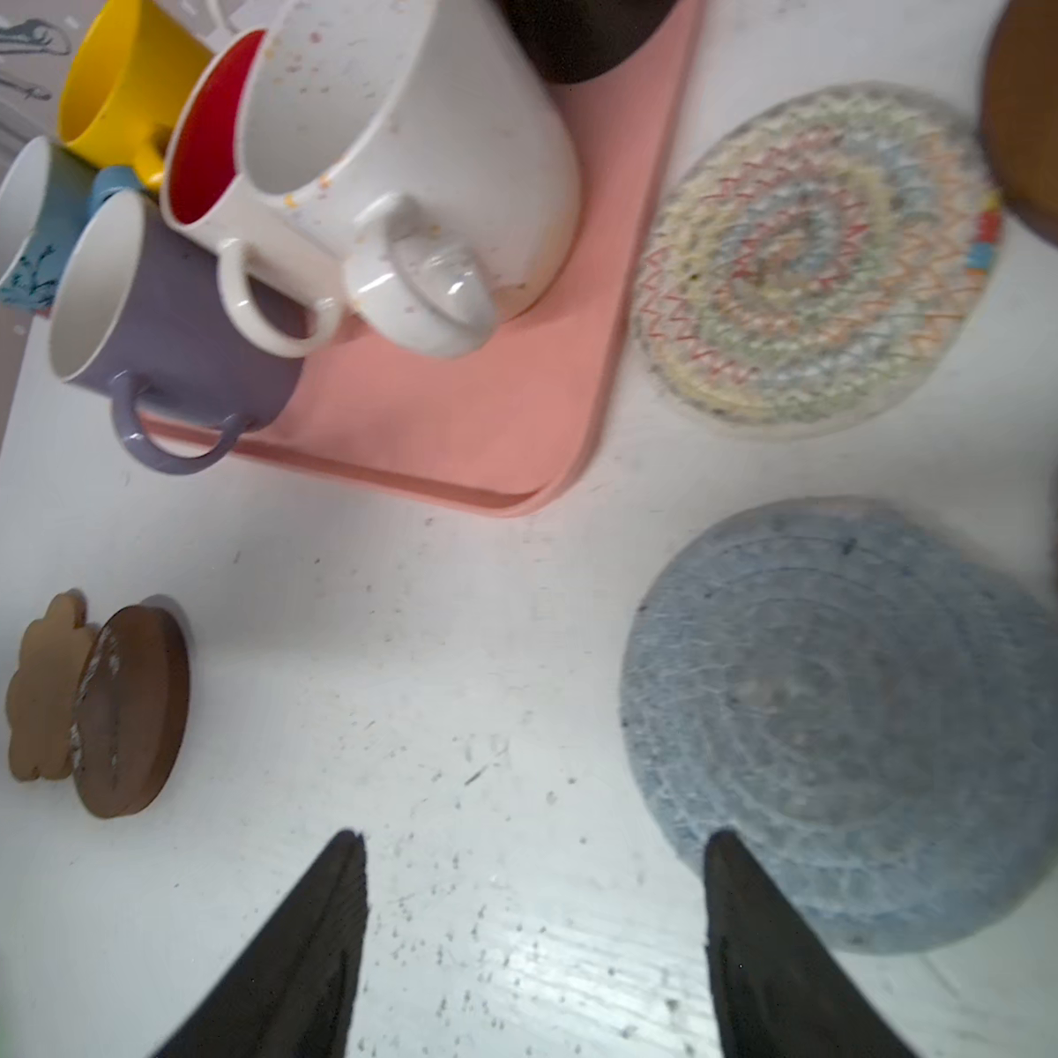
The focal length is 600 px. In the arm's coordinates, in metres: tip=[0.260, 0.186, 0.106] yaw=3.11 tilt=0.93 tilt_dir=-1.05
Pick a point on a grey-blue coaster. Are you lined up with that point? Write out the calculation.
Grey-blue coaster: pixel (844, 715)
Going straight down, the gripper lands at: (716, 791)
Error right in the picture ≈ 0.035 m
Error up in the picture ≈ 0.019 m
Picture right, in the arm's axes = (cos(yaw), sin(yaw)) = (cos(3.11), sin(3.11)) = (-1.000, 0.032)
Picture up, in the arm's axes = (-sin(yaw), cos(yaw)) = (-0.032, -1.000)
Move = error right × picture right + error up × picture up = 0.035 × (-1.000, 0.032) + 0.019 × (-0.032, -1.000) = (-0.036, -0.018) m
New position = tip + move = (0.260, 0.186) + (-0.036, -0.018) = (0.224, 0.168) m
Distance to move = √((-0.036)² + (-0.018)²) = 0.040 m
Lined up (within 0.02 m)? 0.040 ≥ 0.02, so no
